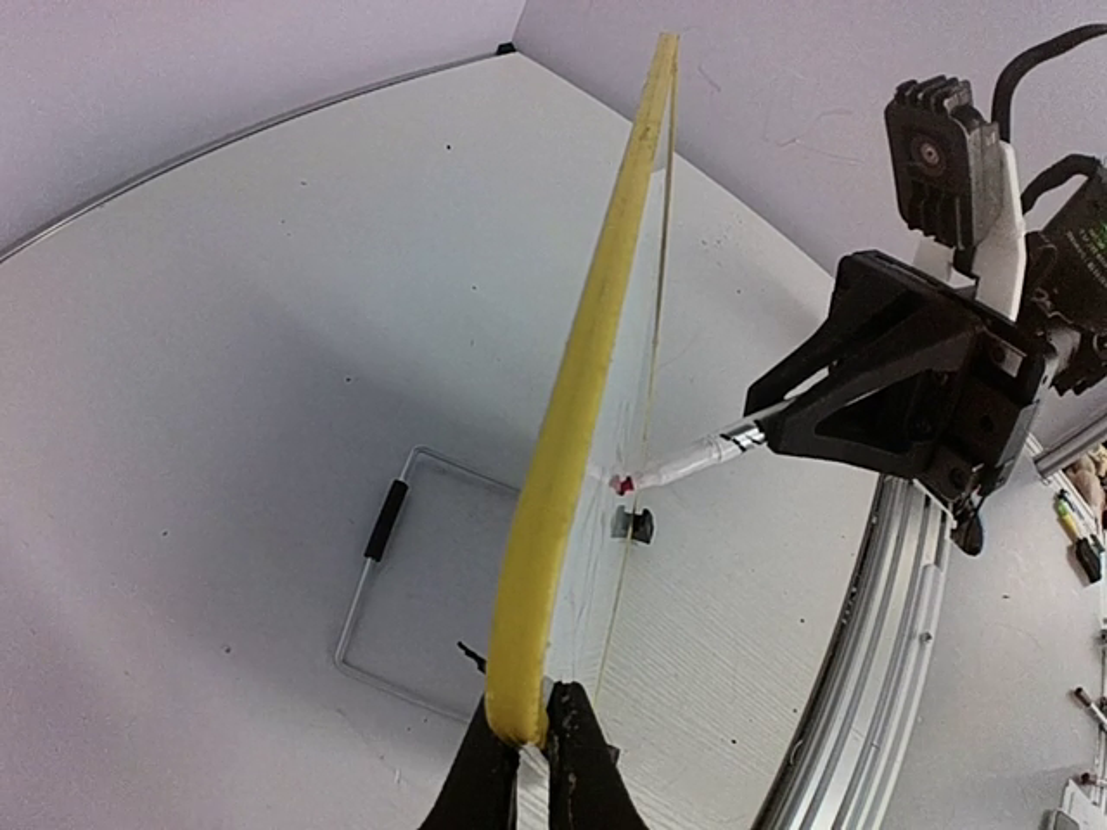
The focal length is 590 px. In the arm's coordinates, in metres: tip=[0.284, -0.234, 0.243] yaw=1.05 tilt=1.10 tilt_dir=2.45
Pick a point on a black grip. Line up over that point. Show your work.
Black grip: at (386, 521)
Going straight down, the gripper lands at: (398, 744)
Offset right in the image ≈ -0.021 m
Offset up in the image ≈ 0.133 m
Image right, in the arm's axes = (cos(yaw), sin(yaw)) = (cos(1.05), sin(1.05)) = (0.498, 0.867)
Image up, in the arm's axes = (-sin(yaw), cos(yaw)) = (-0.867, 0.498)
Move = offset right × image right + offset up × image up = -0.021 × (0.498, 0.867) + 0.133 × (-0.867, 0.498) = (-0.126, 0.048) m
New position = tip + move = (0.284, -0.234) + (-0.126, 0.048) = (0.158, -0.186) m
Length of the move = √((-0.126)² + 0.048²) = 0.135 m
Lined up to begin with (within 0.02 m)? 0.135 ≥ 0.02, so no
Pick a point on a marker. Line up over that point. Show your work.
Marker: at (697, 462)
Going straight down, the gripper lands at: (398, 744)
Offset right in the image ≈ 0.060 m
Offset up in the image ≈ 0.076 m
Image right, in the arm's axes = (cos(yaw), sin(yaw)) = (cos(1.05), sin(1.05)) = (0.498, 0.867)
Image up, in the arm's axes = (-sin(yaw), cos(yaw)) = (-0.867, 0.498)
Move = offset right × image right + offset up × image up = 0.060 × (0.498, 0.867) + 0.076 × (-0.867, 0.498) = (-0.036, 0.090) m
New position = tip + move = (0.284, -0.234) + (-0.036, 0.090) = (0.248, -0.144) m
Length of the move = √((-0.036)² + 0.090²) = 0.097 m
Lined up to begin with (within 0.02 m)? 0.097 ≥ 0.02, so no
